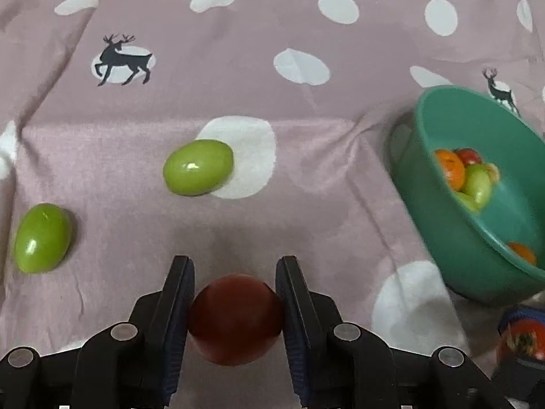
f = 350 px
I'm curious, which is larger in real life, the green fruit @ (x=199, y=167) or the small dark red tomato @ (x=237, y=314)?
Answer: green fruit
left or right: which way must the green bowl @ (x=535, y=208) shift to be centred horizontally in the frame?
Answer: left
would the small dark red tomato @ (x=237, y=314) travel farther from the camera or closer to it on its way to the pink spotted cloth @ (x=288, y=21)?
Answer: farther
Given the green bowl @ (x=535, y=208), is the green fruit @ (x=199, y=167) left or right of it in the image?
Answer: left
